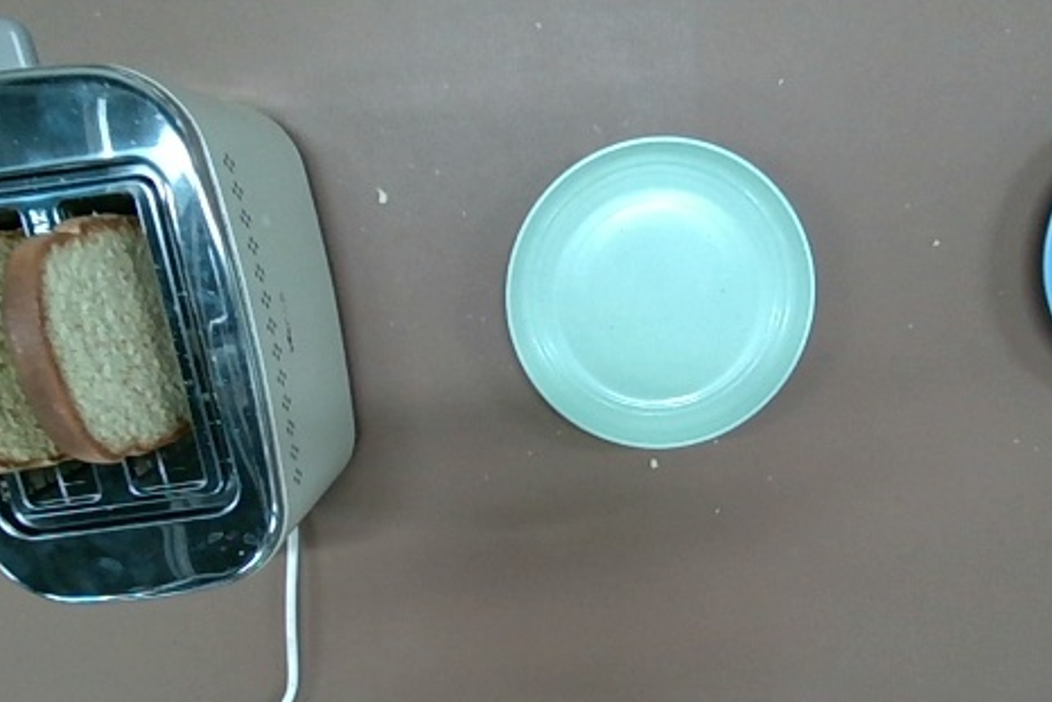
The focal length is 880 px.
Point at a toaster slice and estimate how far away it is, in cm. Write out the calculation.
Pixel: (91, 339)
Edges: (61, 224), (121, 458)
Span in the image = sqrt((121 - 61)**2 + (458 - 224)**2) = 242 px
Actual span ~ 10.3 cm
Distance = focal length * actual span / span in the image = 880 * 10.3 / 242 = 37.5 cm
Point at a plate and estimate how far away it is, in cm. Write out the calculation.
Pixel: (662, 274)
Edges: (660, 138), (660, 448)
Span in the image = 448 - 138 = 310 px
Actual span ~ 20.0 cm
Distance = focal length * actual span / span in the image = 880 * 20.0 / 310 = 56.8 cm
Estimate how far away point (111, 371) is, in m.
0.39
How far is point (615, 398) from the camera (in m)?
0.59
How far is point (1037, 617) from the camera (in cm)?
65.7
